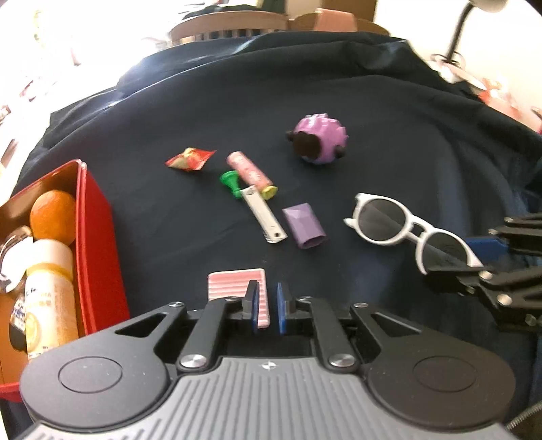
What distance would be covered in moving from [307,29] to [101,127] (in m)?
0.867

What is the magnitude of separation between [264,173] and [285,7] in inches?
80.62

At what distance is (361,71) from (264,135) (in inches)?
9.72

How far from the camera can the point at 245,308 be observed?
99 millimetres

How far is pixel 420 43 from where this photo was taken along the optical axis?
0.684 meters

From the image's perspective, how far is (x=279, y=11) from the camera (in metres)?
1.454

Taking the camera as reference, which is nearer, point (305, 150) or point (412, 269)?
point (412, 269)

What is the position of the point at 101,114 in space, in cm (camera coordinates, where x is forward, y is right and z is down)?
(24.8, -21.1, -14.1)

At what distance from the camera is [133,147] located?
266 millimetres

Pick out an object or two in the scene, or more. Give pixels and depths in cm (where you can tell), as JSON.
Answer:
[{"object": "pale yellow-labelled bottle", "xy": [50, 298]}, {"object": "small pink ribbed plastic tray", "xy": [237, 287], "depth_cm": 16.3}, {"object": "dark navy cloth", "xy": [372, 169], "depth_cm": 25.2}]

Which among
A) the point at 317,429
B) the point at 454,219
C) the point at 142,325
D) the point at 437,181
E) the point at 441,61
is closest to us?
the point at 317,429

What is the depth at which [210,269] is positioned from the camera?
0.190 m

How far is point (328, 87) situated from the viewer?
0.341 metres

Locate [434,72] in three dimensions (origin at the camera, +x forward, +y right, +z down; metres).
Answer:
(0.315, 0.295, -0.272)

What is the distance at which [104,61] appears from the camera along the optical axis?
8.216 feet

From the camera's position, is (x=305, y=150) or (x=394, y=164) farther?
(x=394, y=164)

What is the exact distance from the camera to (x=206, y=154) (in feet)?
0.769
